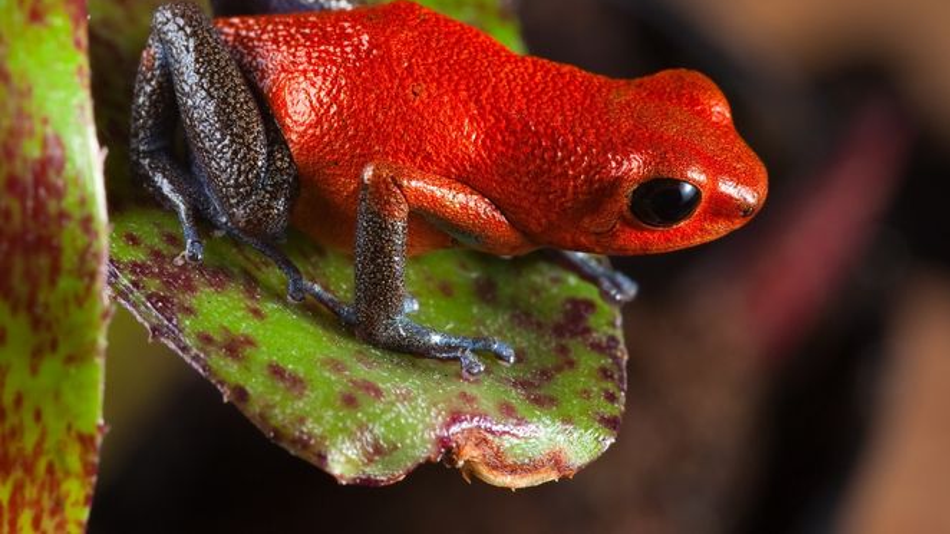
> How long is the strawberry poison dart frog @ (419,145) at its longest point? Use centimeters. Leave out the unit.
2
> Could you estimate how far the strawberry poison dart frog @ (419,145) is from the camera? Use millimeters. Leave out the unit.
59
